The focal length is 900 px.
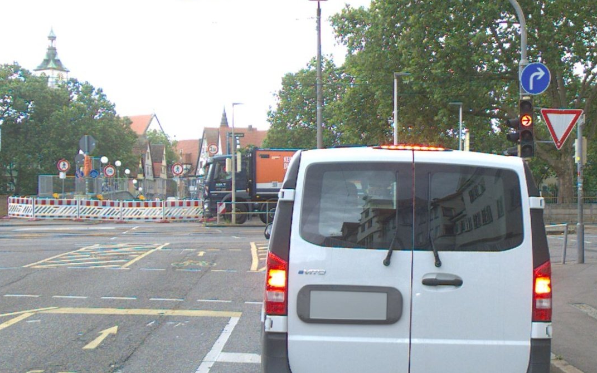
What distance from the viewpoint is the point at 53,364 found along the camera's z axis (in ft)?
27.9

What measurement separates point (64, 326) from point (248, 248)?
14.2 m

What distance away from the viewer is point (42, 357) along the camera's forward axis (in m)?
8.73

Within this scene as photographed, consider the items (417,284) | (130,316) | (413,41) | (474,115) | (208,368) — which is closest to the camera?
(417,284)

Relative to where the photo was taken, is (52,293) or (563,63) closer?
(52,293)

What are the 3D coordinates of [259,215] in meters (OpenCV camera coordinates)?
(-1.80, 1.30, 42.07)

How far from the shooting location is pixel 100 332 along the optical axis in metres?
10.3

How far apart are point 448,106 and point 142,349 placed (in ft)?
112

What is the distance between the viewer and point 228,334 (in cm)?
1038

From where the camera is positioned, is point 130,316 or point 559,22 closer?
point 130,316

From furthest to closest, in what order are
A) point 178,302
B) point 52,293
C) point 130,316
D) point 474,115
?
1. point 474,115
2. point 52,293
3. point 178,302
4. point 130,316

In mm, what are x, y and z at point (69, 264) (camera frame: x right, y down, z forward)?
(-4795, 1564, 19264)

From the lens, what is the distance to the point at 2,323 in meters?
10.9

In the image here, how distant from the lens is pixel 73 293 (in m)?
13.9

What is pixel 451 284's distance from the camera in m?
5.32

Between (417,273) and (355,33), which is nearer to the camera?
(417,273)

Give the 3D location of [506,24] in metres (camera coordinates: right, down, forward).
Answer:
(12.02, -8.93, 51.41)

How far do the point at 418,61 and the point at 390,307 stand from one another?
37.5 m

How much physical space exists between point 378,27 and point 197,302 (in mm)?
33145

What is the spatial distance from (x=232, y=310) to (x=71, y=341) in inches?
117

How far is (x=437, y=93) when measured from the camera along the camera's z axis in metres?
41.3

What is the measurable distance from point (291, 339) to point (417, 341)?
0.76m

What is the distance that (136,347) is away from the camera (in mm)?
9523
